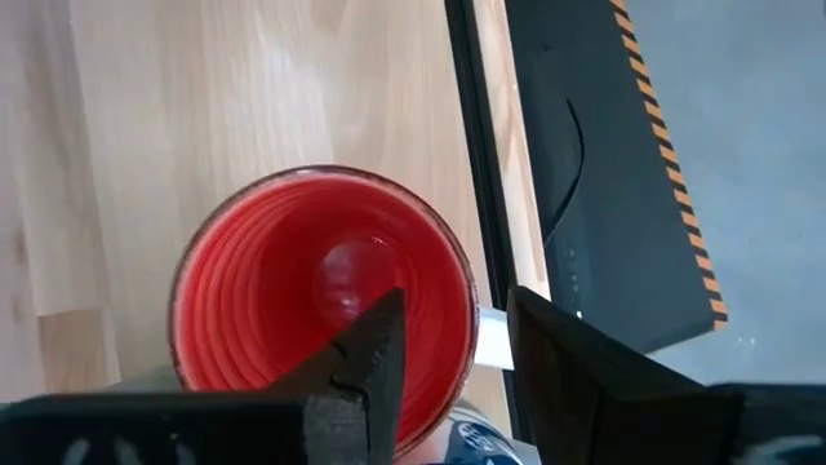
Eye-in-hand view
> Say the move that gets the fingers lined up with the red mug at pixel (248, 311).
The move is 2.8 in left and 0.9 in down.
